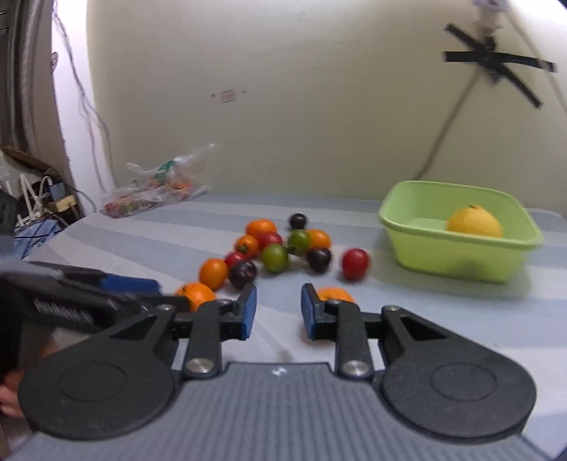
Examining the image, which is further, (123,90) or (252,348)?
(123,90)

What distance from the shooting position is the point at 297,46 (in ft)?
1.240

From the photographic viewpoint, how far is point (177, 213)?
1.644ft

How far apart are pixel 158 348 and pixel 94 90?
3.180 feet

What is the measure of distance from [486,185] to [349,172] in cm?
25.3

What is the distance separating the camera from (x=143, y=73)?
21.02 inches

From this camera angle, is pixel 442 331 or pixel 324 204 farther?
pixel 324 204

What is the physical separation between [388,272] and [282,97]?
35.9 centimetres

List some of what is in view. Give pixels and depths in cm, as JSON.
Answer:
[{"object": "basin", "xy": [461, 255], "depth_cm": 18.4}, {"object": "bag", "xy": [155, 192], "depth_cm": 55.1}]

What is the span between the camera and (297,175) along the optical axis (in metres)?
0.494

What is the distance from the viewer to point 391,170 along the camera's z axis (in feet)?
1.346

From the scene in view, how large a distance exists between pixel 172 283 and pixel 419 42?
1.600ft

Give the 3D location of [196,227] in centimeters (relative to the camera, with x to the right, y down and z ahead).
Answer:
(-13.5, -0.1, 41.2)

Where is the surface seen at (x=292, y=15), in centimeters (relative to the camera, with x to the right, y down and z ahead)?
(2.4, -37.5, 35.0)

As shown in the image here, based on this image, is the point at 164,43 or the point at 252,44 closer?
the point at 252,44

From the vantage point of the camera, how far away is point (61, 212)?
59.0 cm

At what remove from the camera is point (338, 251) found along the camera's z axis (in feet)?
0.937

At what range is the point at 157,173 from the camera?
56.9 cm
